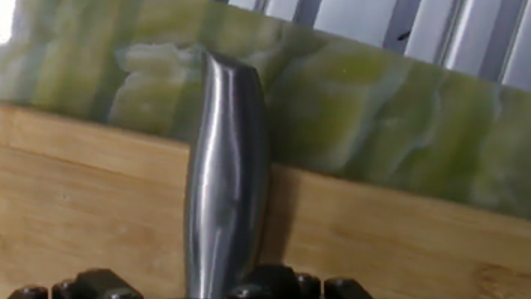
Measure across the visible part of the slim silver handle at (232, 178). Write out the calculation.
Actual size ≈ 3.1 cm
Endpoints: (187, 174), (267, 181)
Apparent size = √((267 - 187)² + (181 - 174)²) = 80 px
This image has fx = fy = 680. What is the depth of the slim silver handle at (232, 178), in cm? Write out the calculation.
Depth = focal length × actual size / apparent size = 680 × 3.1 / 80 = 26.4 cm
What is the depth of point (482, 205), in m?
0.279
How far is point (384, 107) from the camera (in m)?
0.289
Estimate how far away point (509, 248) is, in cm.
26.2
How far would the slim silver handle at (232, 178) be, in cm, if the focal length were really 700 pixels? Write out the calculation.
Depth = focal length × actual size / apparent size = 700 × 3.1 / 80 = 27.1 cm
